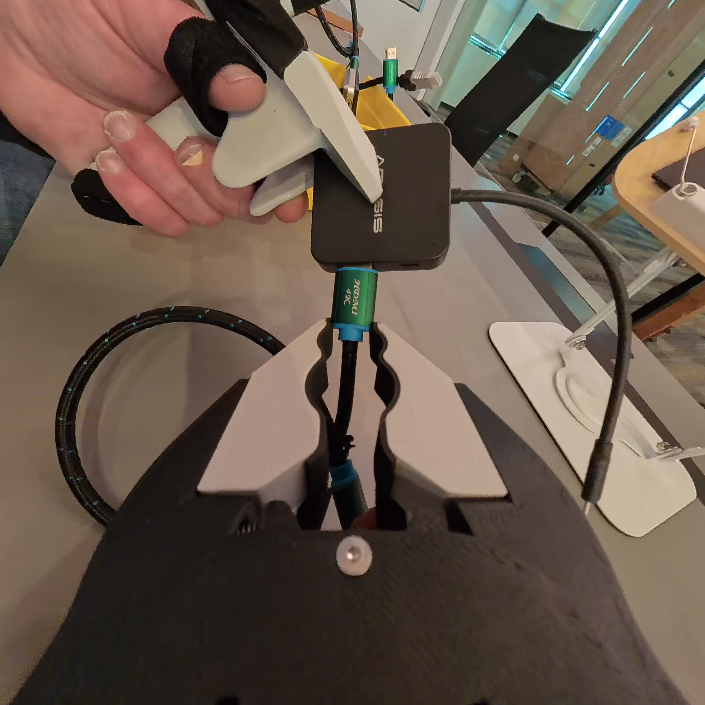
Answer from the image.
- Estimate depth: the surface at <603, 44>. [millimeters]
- 3753 millimeters
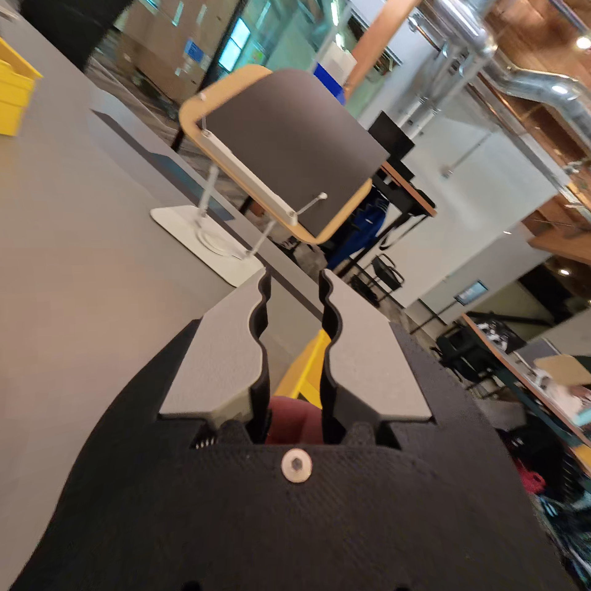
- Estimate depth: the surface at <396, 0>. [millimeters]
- 2039 millimeters
